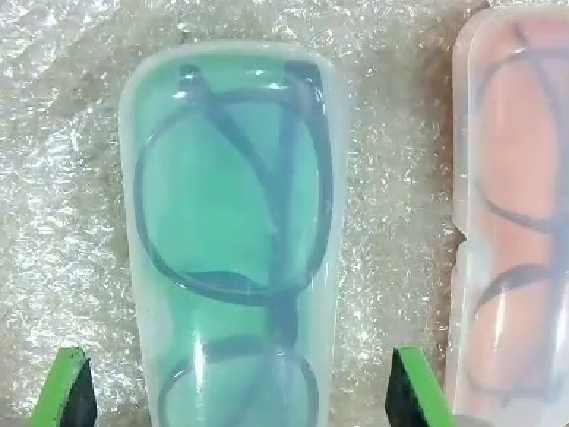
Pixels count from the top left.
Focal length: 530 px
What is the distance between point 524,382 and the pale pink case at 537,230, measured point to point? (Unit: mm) approx. 63 mm
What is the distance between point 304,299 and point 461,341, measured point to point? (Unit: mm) approx. 65 mm
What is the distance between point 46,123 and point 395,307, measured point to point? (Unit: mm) approx. 134 mm
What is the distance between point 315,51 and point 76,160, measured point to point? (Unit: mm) approx. 79 mm
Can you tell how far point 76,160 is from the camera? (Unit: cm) approx. 15.2 cm
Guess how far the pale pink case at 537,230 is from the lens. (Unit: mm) approx. 160 mm
